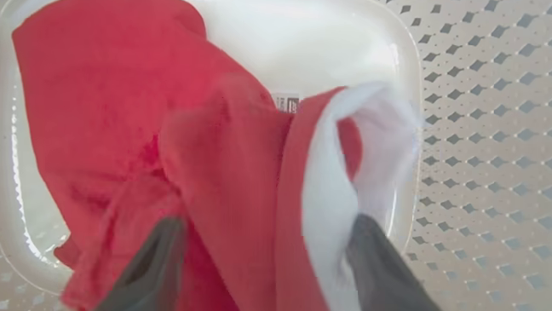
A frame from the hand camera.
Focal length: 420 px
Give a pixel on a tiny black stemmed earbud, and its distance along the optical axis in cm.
There isn't a tiny black stemmed earbud in this view.

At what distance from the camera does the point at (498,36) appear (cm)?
about 21.1 centimeters

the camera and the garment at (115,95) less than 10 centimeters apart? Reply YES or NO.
NO

